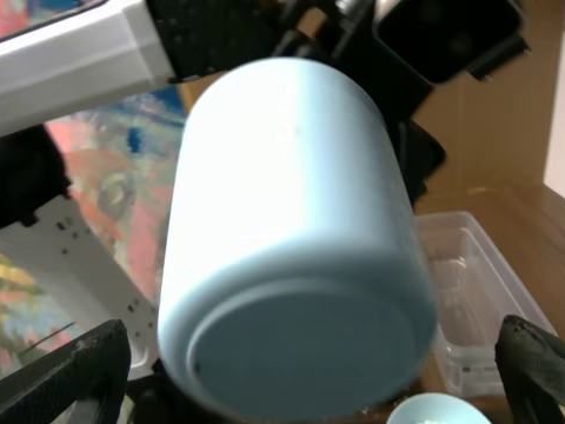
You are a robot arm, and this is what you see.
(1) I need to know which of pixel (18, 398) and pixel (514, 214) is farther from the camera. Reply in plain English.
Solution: pixel (514, 214)
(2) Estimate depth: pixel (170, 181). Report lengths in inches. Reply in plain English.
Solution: Somewhere near 38.0 in.
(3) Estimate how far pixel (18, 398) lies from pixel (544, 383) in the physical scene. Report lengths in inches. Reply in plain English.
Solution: Looks like 3.8 in.
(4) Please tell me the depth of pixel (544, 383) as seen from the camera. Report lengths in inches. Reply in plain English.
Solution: It's about 2.9 in away.
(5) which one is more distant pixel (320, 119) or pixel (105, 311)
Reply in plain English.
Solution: The farther one is pixel (105, 311).
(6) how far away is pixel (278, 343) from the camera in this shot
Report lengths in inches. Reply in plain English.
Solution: 2.9 in.
